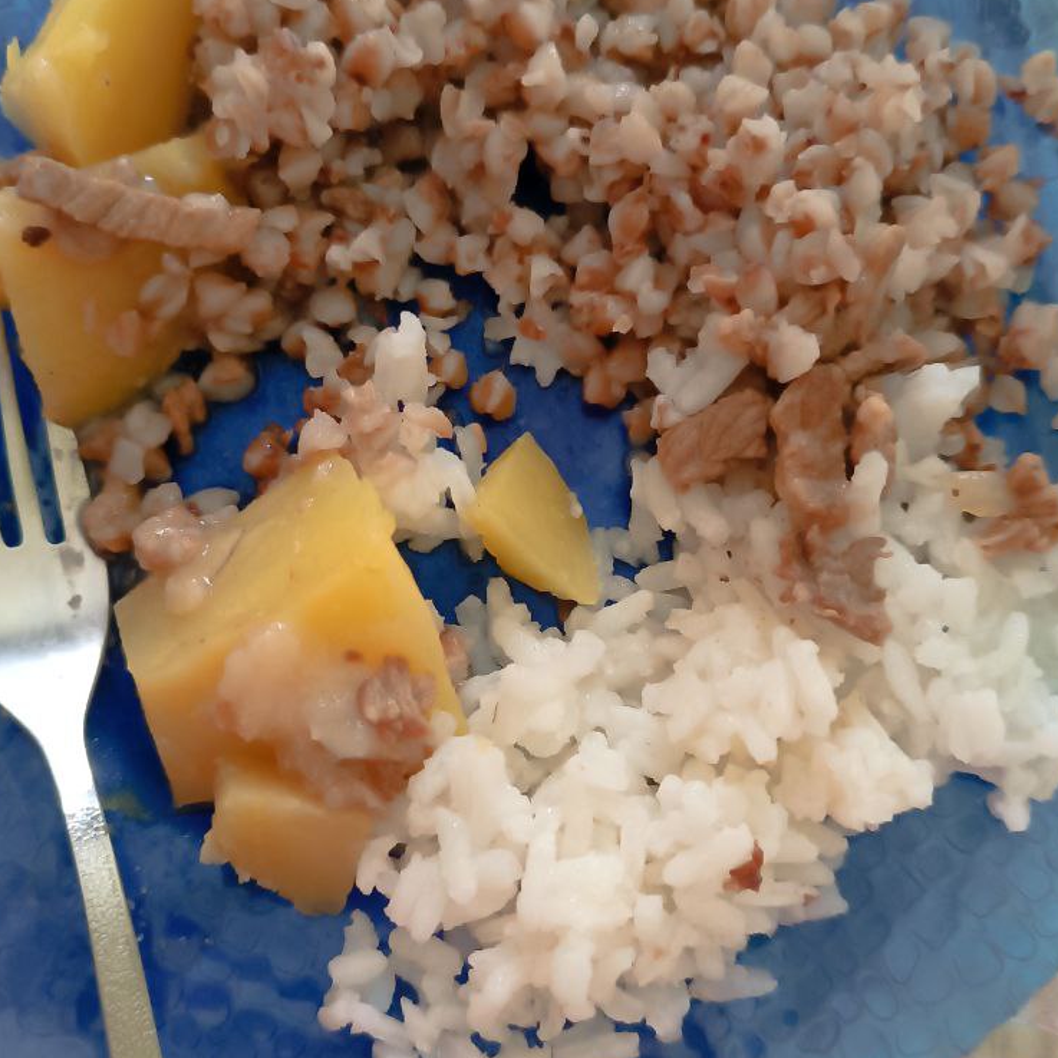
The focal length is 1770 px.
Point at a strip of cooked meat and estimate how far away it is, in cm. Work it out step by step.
Location: (826, 506)
Edge pixels: (804, 373), (847, 630)
Apparent span = √((847 - 804)² + (630 - 373)²) = 261 px
Real span ≈ 4.0 cm
Depth = focal length · real span / apparent span = 1770 · 4.0 / 261 = 27.1 cm
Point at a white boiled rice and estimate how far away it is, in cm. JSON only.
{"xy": [695, 762], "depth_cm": 27.8}
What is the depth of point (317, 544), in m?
0.260
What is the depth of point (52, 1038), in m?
0.269
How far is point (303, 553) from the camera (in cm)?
26.0
